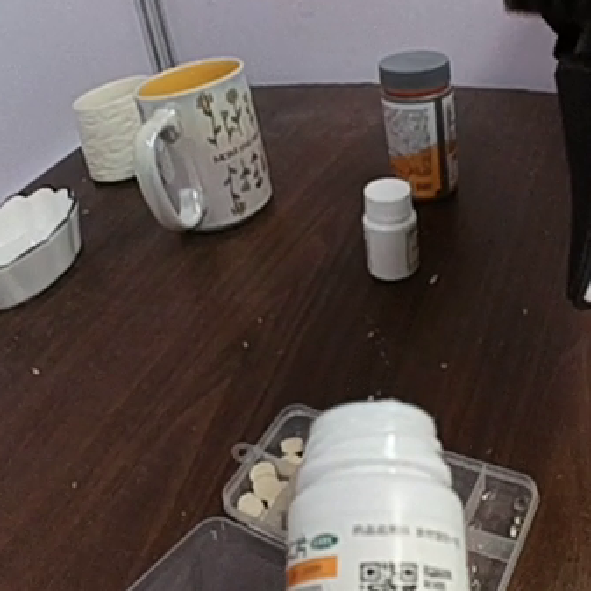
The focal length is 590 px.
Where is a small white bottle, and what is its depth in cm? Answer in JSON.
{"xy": [388, 206], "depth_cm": 34.2}
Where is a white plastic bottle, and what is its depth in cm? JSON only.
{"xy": [377, 567], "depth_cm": 8.4}
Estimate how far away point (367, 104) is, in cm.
62.8
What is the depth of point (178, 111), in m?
0.380
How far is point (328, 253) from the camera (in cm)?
41.2
